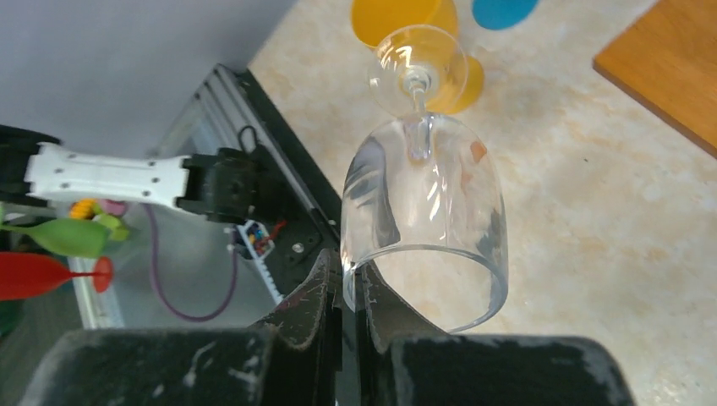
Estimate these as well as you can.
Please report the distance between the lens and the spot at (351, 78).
That's 512 millimetres.

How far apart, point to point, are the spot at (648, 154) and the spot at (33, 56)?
758 millimetres

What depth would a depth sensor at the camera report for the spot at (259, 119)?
The camera is 597 millimetres from the spot at (259, 119).

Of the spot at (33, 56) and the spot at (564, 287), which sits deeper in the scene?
I'd go with the spot at (33, 56).

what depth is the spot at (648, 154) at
The depth is 329 millimetres.

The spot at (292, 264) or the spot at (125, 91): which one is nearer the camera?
The nearer one is the spot at (292, 264).

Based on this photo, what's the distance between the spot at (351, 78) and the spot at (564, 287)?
~368 millimetres

